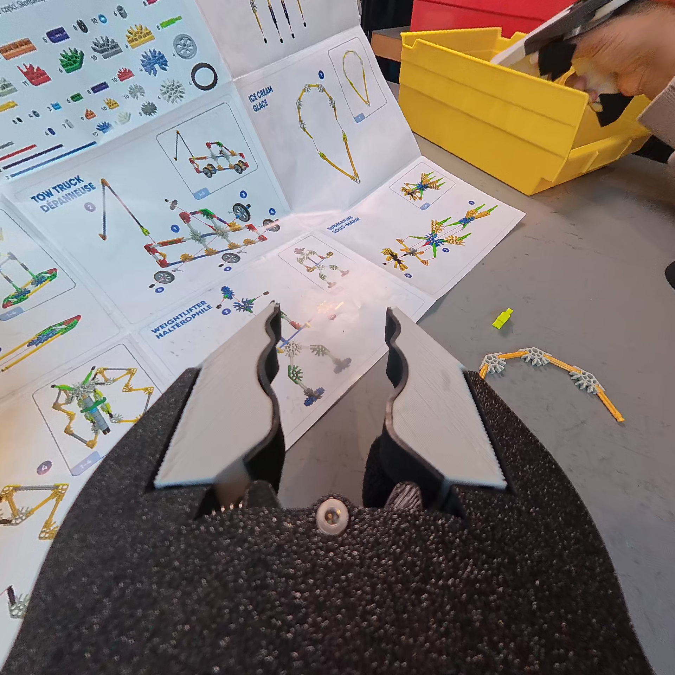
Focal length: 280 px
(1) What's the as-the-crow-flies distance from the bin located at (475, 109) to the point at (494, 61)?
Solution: 76mm
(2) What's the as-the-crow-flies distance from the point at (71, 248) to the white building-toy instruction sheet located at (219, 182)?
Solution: 130mm
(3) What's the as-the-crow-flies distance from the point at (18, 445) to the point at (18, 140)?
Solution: 197mm
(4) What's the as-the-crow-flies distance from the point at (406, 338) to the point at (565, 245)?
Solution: 301mm
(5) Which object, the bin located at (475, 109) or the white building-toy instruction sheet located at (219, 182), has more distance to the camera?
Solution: The bin
